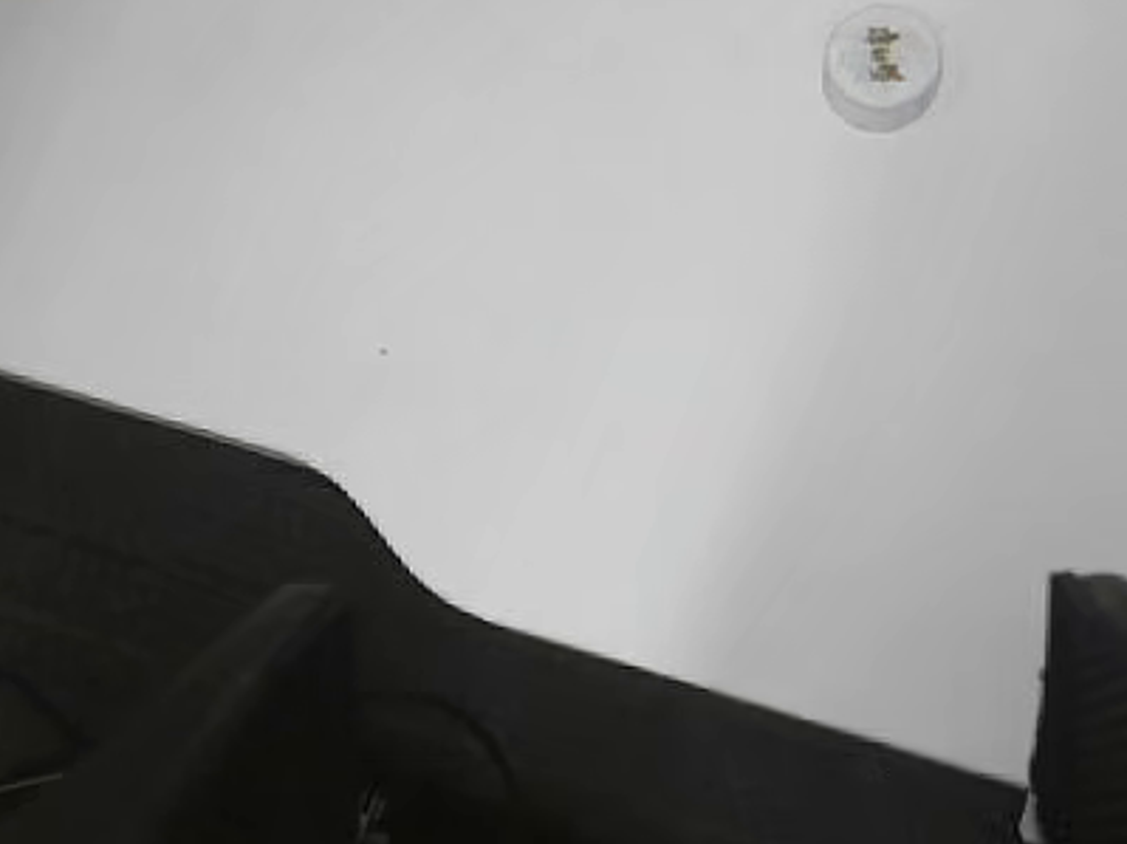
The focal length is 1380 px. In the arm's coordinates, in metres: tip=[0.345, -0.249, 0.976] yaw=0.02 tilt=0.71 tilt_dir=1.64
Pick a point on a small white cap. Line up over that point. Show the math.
Small white cap: pixel (879, 69)
Spot straight below the gripper: (732, 780)
Error right in the image ≈ 0.040 m
Error up in the image ≈ 0.165 m
Image right, in the arm's axes = (cos(yaw), sin(yaw)) = (cos(0.02), sin(0.02)) = (1.000, 0.020)
Image up, in the arm's axes = (-sin(yaw), cos(yaw)) = (-0.020, 1.000)
Move = error right × image right + error up × image up = 0.040 × (1.000, 0.020) + 0.165 × (-0.020, 1.000) = (0.037, 0.166) m
New position = tip + move = (0.345, -0.249) + (0.037, 0.166) = (0.382, -0.083) m
Length of the move = √(0.037² + 0.166²) = 0.170 m
Lined up already (within 0.02 m)? 0.170 ≥ 0.02, so no
